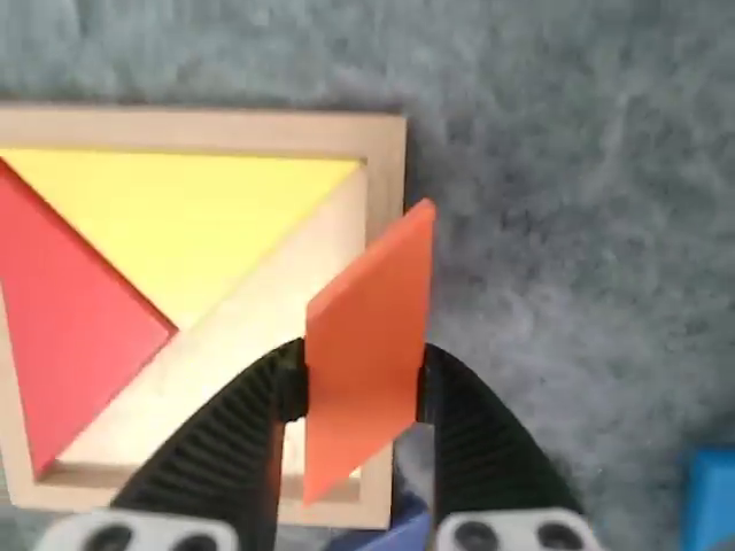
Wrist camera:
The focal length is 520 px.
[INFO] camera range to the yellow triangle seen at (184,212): 0.141 m
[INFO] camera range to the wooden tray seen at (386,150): 0.133 m
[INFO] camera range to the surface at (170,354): 0.155 m
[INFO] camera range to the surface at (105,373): 0.153 m
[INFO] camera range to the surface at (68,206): 0.142 m
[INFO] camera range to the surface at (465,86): 0.136 m
